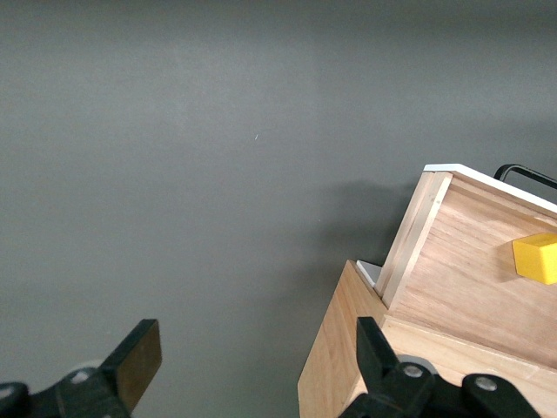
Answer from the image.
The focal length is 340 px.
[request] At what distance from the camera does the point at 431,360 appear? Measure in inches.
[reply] about 15.0 inches
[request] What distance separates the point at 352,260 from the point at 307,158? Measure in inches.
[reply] about 7.4 inches
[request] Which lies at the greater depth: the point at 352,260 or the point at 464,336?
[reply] the point at 352,260
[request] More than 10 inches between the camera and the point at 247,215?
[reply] yes
